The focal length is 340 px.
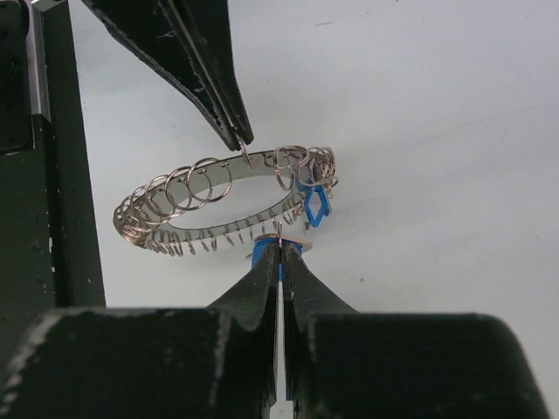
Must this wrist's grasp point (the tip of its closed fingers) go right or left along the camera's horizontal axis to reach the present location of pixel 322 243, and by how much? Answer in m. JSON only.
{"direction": "right", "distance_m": 0.042}

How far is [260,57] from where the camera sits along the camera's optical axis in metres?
0.422

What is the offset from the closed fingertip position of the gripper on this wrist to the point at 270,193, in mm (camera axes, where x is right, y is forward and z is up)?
(-13, 218, 37)

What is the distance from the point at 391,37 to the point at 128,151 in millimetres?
366

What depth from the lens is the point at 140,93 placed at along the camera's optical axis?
0.391 meters

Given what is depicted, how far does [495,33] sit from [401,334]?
0.590m

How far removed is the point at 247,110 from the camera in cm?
39.7

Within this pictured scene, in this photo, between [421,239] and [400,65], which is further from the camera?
[400,65]

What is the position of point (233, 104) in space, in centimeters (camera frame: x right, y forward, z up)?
(-2.1, 14.6, 4.6)

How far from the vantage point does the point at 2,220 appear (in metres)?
0.330

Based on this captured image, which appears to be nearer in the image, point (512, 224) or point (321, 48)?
point (512, 224)

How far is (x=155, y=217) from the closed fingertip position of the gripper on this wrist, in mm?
82

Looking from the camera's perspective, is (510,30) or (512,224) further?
(510,30)

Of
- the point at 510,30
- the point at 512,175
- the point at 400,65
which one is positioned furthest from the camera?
the point at 510,30

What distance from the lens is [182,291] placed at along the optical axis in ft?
1.078

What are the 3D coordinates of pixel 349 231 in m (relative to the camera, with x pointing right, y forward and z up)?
(0.070, 0.364, -0.021)

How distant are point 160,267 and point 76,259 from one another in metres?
0.084

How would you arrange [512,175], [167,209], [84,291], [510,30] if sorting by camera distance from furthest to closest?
[510,30] → [512,175] → [84,291] → [167,209]

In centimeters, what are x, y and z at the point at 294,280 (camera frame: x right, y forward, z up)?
(0.3, 9.9, -2.0)

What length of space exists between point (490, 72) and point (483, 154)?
0.129 metres

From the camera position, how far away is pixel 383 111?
41.6cm

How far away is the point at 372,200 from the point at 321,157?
0.185 metres

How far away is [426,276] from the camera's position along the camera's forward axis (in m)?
0.357

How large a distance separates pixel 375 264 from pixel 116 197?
27.7cm

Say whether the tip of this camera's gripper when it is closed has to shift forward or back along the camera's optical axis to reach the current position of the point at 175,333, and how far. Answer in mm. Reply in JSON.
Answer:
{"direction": "back", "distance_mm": 116}

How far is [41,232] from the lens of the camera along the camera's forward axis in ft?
1.086

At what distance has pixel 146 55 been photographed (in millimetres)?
116
